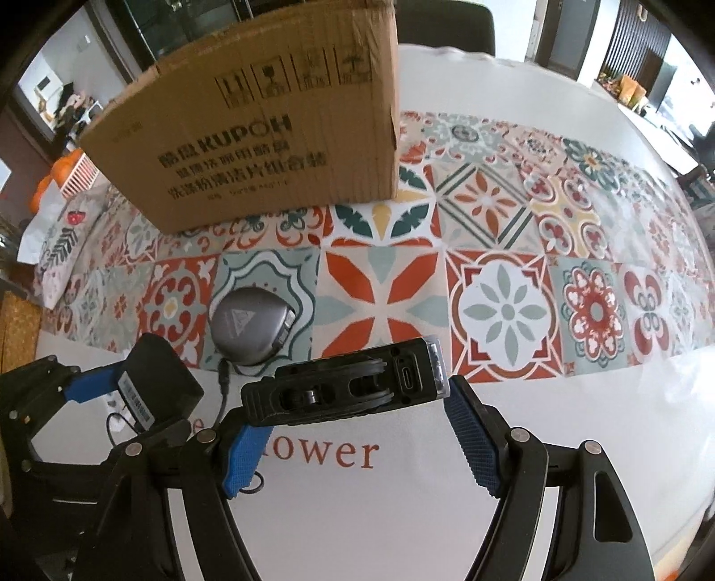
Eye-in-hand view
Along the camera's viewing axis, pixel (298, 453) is 6.4 inches out.
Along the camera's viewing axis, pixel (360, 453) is 6.3 inches out.
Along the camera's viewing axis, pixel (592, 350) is 6.3 inches out.
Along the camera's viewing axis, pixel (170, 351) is 5.3 inches out.
